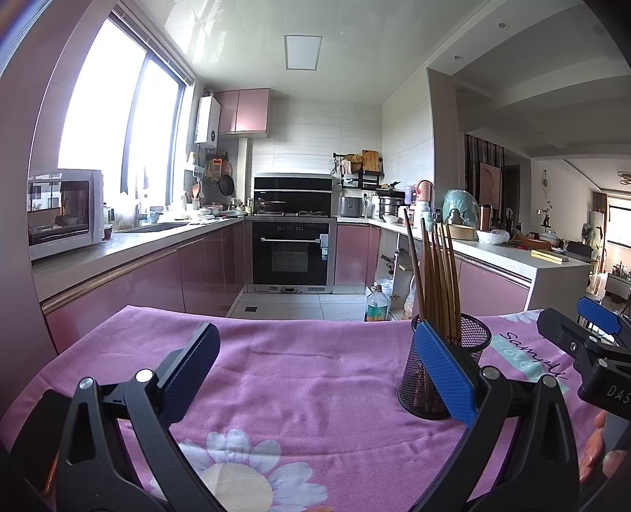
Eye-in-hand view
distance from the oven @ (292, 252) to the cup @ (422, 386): 2.23 m.
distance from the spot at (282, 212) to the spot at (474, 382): 2.54 m.
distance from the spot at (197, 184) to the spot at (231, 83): 1.22 m.
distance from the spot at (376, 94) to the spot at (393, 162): 0.88 m.
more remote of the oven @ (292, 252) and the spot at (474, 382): The oven @ (292, 252).
